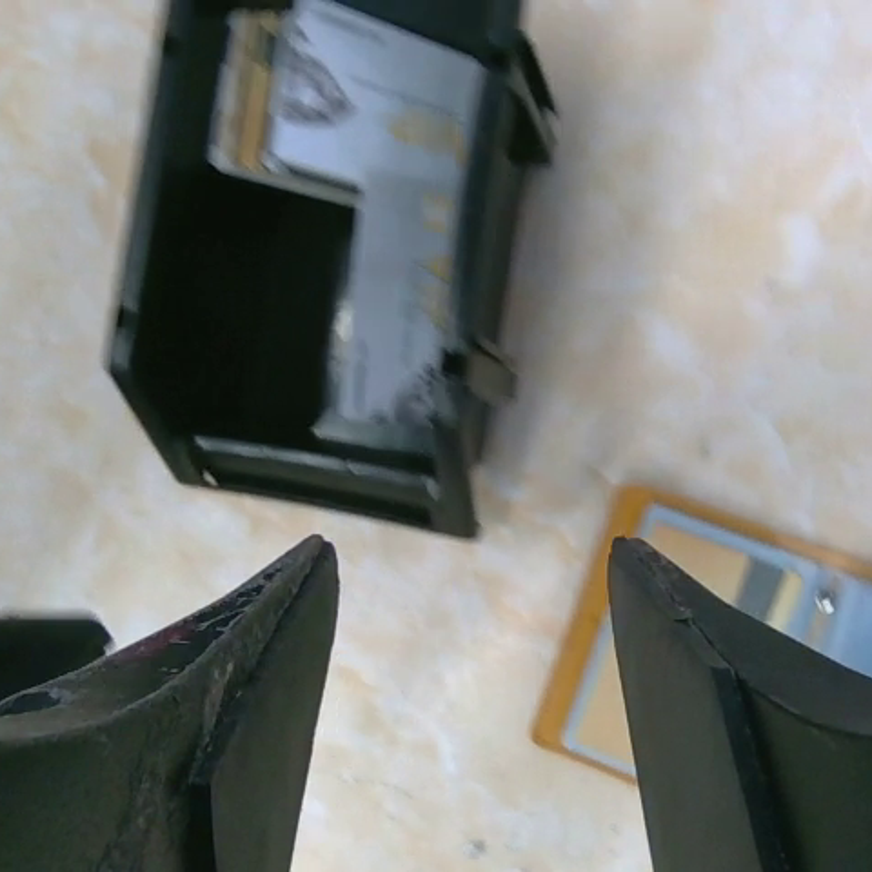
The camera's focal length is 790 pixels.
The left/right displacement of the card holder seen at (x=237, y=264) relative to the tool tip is 93 mm to the left.
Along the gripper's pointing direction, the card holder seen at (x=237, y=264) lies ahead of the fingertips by 159 mm.
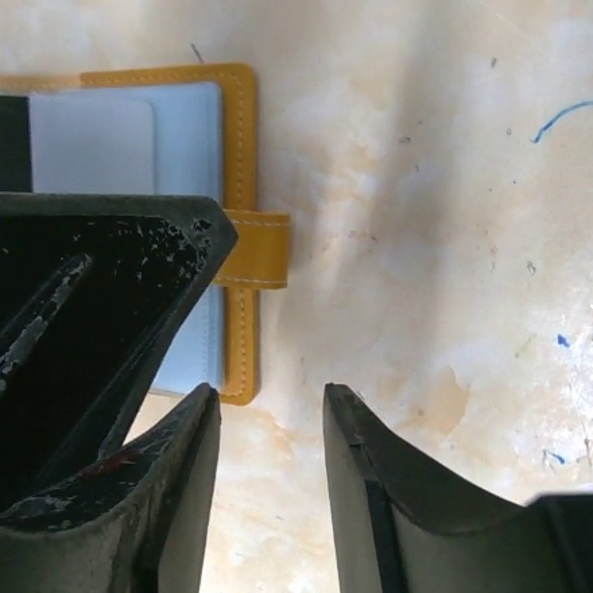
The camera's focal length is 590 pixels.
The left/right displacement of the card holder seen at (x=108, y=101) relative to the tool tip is 51 mm to the left.
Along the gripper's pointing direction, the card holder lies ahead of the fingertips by 85 mm.
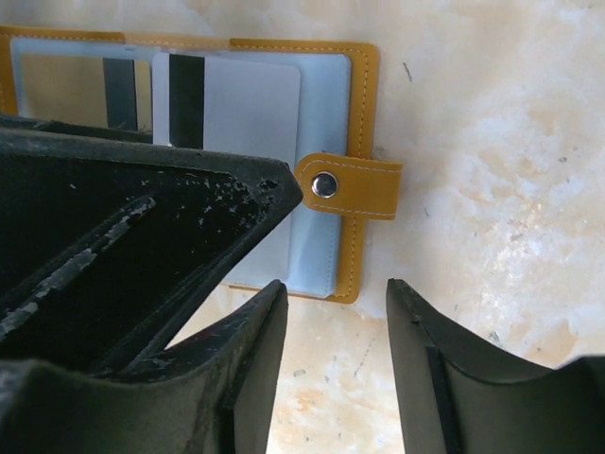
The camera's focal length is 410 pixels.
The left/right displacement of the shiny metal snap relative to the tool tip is 4 mm to the left.
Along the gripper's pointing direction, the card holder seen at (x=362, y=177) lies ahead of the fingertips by 27 mm.
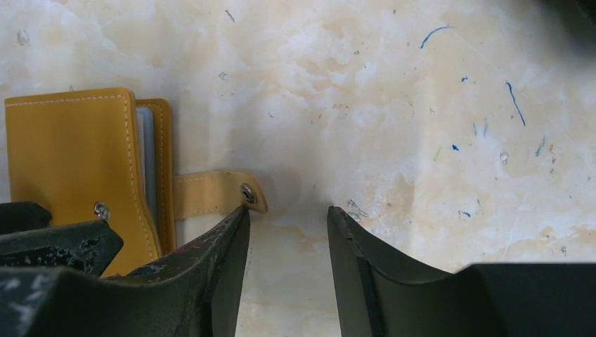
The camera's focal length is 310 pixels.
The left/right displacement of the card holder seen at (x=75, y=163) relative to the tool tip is 97 mm to the left.
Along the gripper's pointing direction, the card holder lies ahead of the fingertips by 10 mm.
